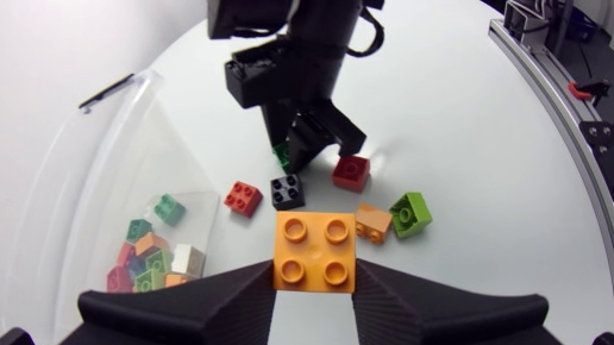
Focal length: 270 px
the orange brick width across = 3 cm
